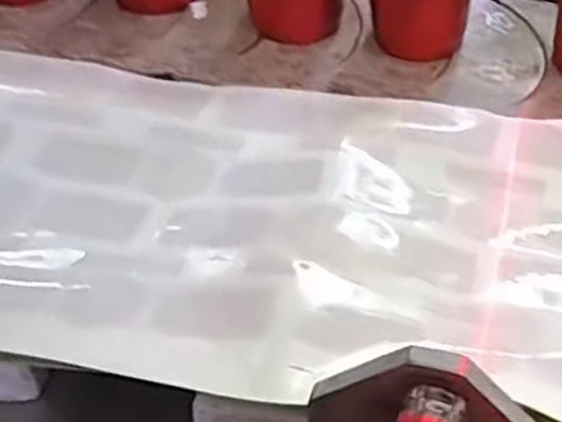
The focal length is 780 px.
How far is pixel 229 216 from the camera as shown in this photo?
0.451 meters

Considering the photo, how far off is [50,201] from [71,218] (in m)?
0.020

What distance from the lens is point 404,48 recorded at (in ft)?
1.983

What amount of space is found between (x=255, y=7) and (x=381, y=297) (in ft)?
1.009

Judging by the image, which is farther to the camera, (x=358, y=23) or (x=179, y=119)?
(x=358, y=23)

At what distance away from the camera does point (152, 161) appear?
19.38 inches

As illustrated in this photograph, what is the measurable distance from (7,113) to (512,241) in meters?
0.333

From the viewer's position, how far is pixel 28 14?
0.666m

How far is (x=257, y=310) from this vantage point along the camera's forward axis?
398 mm

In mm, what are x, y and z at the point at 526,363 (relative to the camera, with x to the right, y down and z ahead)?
(121, 76, 374)

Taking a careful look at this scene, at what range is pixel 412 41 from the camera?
60.0 centimetres

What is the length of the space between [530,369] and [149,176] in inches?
9.79

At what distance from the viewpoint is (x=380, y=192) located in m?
0.456

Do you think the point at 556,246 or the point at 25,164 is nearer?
the point at 556,246

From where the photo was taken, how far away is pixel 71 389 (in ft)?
1.462

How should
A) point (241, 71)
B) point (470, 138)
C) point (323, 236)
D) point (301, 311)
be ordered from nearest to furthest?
point (301, 311) → point (323, 236) → point (470, 138) → point (241, 71)

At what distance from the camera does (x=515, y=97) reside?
0.571 meters

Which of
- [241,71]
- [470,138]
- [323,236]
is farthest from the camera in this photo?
[241,71]

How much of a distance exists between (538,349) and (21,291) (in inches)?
10.62

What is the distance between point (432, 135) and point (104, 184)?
20.1cm

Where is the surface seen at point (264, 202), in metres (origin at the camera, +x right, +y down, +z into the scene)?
(-0.008, -0.005, 0.455)

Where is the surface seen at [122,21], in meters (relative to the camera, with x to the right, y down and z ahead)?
(-0.127, -0.157, 0.671)
